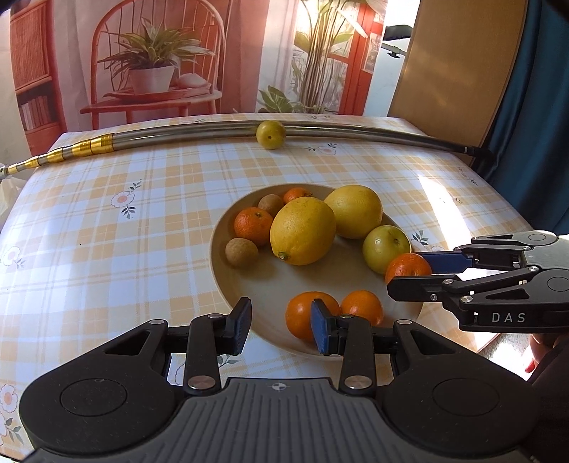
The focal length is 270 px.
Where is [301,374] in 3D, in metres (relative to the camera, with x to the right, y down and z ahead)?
(0.016, 0.098, 0.177)

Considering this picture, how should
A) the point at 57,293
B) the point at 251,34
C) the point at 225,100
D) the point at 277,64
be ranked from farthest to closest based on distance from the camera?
the point at 225,100
the point at 277,64
the point at 251,34
the point at 57,293

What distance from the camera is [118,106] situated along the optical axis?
2.107 ft

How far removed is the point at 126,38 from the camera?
0.493m

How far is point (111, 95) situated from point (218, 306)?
0.791 meters

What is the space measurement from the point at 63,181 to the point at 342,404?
43.1 centimetres

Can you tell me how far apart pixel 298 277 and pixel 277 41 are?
73.7 cm

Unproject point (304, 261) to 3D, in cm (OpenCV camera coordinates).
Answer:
(2.0, 1.7, 21.6)

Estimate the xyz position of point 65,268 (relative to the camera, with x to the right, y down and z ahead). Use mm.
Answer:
(-215, 27, 202)

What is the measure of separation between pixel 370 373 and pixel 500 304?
0.099m

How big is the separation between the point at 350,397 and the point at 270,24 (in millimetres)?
847

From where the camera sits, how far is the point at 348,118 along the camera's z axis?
577 millimetres

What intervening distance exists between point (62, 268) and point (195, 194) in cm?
17.5

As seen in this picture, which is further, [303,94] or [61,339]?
[303,94]

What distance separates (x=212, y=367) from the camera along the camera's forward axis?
0.222 feet

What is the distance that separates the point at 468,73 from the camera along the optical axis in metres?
0.493

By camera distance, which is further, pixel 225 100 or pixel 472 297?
pixel 225 100

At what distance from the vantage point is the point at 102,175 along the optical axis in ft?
1.013

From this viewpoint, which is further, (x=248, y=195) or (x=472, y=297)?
(x=248, y=195)

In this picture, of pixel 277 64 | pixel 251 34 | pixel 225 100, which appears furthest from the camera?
pixel 225 100

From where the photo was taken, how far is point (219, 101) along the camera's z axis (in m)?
0.742

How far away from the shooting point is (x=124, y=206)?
272mm

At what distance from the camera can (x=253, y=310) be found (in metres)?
0.204
